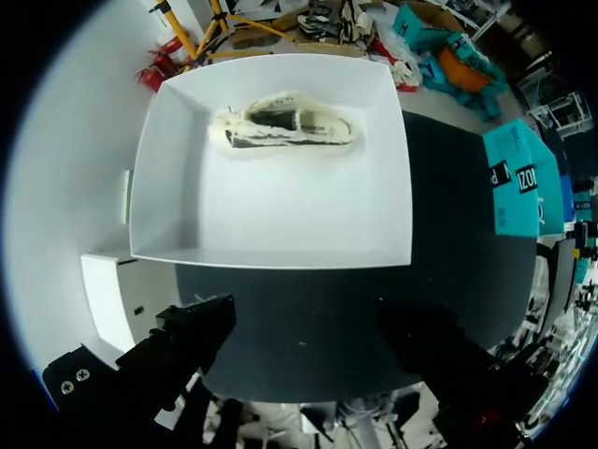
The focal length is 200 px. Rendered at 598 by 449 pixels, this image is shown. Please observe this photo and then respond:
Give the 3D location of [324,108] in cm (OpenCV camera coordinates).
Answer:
(3.6, -20.9, 29.7)

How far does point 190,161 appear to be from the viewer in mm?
332

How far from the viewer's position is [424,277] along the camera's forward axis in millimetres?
345

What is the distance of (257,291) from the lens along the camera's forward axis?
34.4 cm

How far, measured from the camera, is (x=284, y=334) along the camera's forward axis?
1.134ft

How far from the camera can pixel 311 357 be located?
34.7 centimetres

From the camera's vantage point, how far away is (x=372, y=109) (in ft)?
0.977

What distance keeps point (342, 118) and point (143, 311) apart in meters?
1.147

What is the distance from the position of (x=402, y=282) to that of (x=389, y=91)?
1.110ft

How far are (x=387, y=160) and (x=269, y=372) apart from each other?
46.9cm

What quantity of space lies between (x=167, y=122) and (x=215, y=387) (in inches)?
23.73

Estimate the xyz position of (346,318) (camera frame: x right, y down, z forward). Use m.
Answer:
(0.080, 0.170, 0.346)

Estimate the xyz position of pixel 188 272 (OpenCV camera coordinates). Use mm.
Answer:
(-234, 87, 343)

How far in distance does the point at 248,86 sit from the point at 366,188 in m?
0.279

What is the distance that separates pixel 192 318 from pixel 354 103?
15.73 inches

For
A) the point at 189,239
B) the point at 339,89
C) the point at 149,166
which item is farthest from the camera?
the point at 189,239

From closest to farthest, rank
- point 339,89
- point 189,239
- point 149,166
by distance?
point 149,166 → point 339,89 → point 189,239

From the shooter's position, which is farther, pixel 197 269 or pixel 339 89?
pixel 197 269

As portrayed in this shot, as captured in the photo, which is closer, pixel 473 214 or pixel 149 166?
pixel 149 166

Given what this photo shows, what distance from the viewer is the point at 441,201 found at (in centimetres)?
34.4

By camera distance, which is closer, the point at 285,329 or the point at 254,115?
the point at 254,115

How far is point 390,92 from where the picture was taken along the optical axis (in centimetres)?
21.7

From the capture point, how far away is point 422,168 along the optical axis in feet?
1.127
